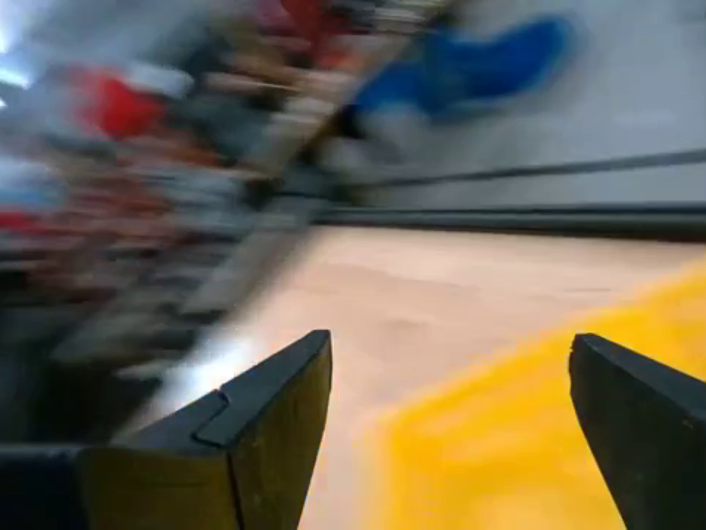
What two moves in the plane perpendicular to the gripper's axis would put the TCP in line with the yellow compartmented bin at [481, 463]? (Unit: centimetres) Right: 3.8cm, down: 15.6cm.
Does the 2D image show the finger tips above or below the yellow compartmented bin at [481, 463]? Above.
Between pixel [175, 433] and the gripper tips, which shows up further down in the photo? Pixel [175, 433].
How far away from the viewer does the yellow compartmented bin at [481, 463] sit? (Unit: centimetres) 28.7cm.
